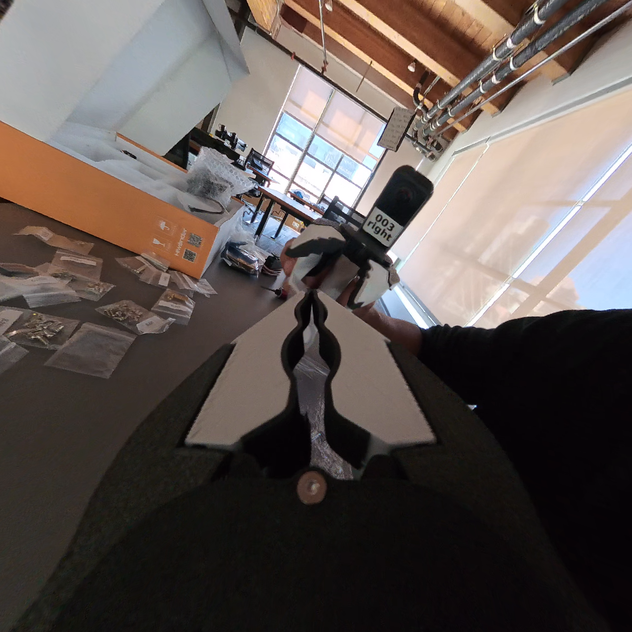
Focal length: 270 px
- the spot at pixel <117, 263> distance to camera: 33 cm.
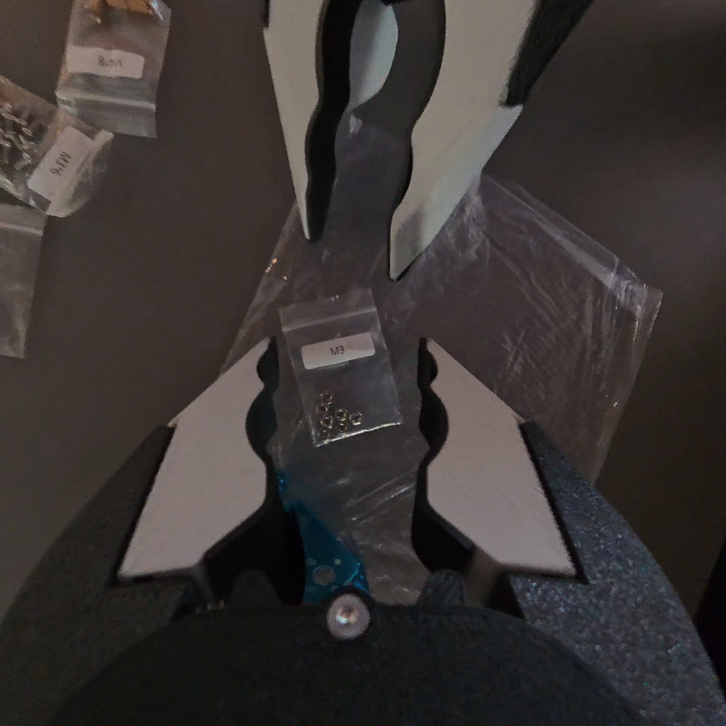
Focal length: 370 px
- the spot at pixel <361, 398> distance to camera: 16 cm.
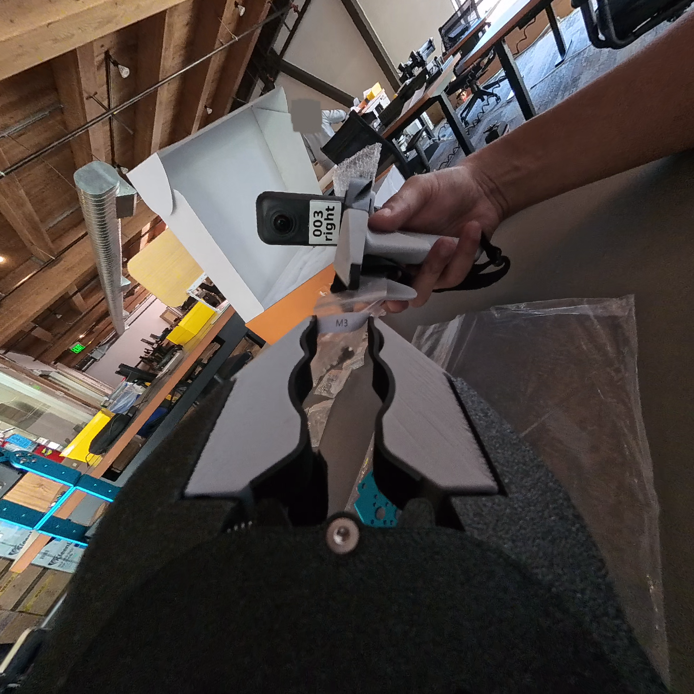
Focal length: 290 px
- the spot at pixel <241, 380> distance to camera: 9 cm.
